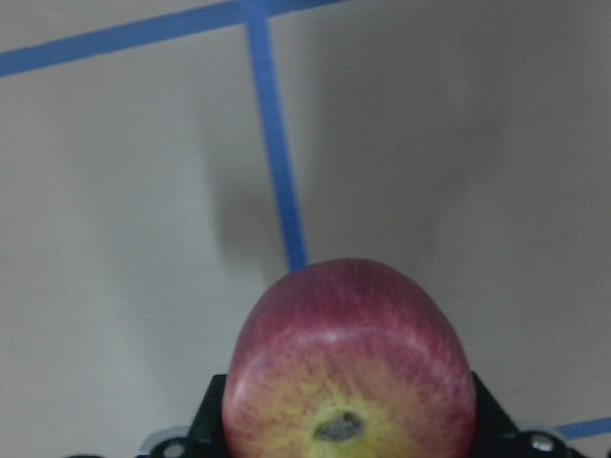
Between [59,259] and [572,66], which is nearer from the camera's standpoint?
[572,66]

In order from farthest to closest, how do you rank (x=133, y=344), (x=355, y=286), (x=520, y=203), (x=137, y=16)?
(x=133, y=344)
(x=520, y=203)
(x=137, y=16)
(x=355, y=286)

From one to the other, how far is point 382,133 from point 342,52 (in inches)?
1.56

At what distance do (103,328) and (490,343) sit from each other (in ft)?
0.67

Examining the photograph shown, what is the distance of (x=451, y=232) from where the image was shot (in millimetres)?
217

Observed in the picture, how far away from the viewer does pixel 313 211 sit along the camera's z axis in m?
0.21

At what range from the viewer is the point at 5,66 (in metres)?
0.20

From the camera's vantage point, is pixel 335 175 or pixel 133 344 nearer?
pixel 335 175

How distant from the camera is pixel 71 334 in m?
0.24

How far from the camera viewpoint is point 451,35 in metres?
0.19

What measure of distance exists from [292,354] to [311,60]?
132 millimetres

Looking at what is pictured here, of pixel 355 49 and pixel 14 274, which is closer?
pixel 355 49

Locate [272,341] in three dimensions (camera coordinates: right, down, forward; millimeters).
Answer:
(-9, 31, 123)

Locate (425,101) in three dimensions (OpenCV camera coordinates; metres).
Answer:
(0.054, -0.057, 0.200)

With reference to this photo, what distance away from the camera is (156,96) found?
0.653 feet

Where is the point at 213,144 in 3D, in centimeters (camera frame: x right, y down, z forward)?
(-4.2, -3.8, 20.5)

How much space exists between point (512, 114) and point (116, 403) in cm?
25.3

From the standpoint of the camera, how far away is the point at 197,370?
0.797ft

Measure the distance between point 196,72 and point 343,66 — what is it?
0.07m

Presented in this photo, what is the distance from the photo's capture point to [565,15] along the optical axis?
0.629 ft

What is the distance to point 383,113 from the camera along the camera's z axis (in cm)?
20.1

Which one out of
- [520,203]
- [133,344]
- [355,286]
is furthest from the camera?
[133,344]

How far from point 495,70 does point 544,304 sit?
0.402ft
